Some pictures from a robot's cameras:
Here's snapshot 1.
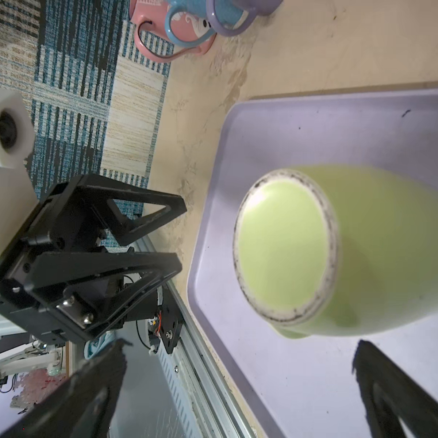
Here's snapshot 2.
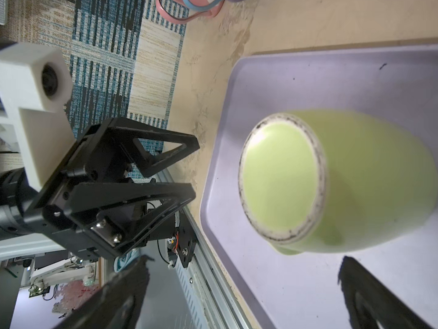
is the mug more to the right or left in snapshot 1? Right
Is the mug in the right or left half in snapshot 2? Right
